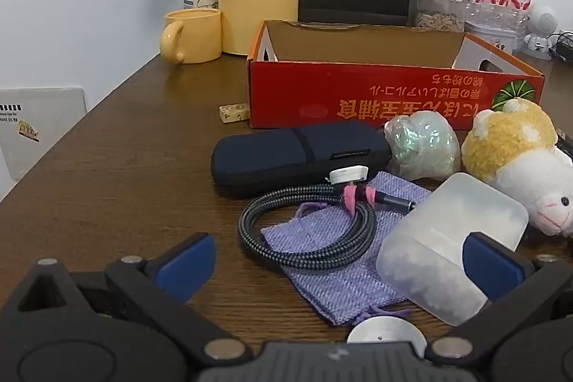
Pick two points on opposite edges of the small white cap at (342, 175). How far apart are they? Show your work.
Actual size ≈ 2.8 cm
Edges: (328, 177), (367, 172)
Apparent size = sqrt((367 - 328)^2 + (177 - 172)^2) = 39 px
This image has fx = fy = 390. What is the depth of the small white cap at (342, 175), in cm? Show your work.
Depth = focal length * actual size / apparent size = 390 * 2.8 / 39 = 28.0 cm
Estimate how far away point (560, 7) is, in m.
0.862
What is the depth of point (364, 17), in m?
0.751
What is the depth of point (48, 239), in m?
0.215
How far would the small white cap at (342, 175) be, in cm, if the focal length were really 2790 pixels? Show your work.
Depth = focal length * actual size / apparent size = 2790 * 2.8 / 39 = 200.3 cm
